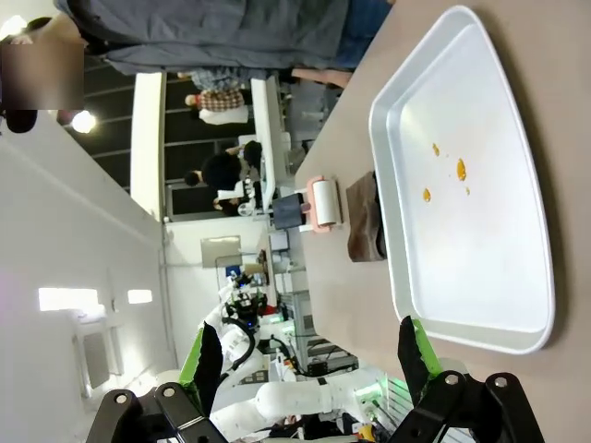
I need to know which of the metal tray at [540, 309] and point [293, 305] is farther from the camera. Point [293, 305]
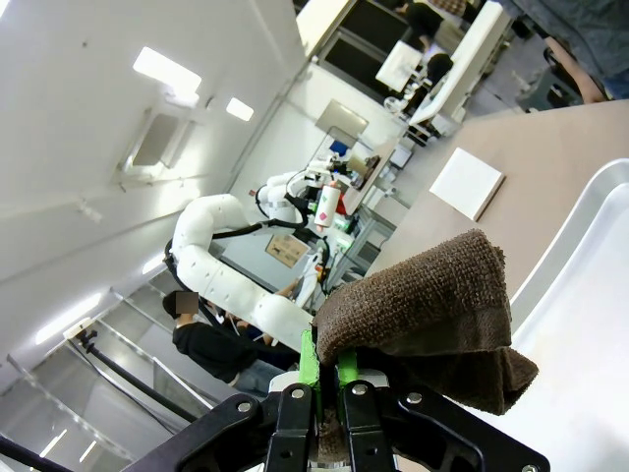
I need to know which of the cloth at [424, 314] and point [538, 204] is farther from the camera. Point [538, 204]
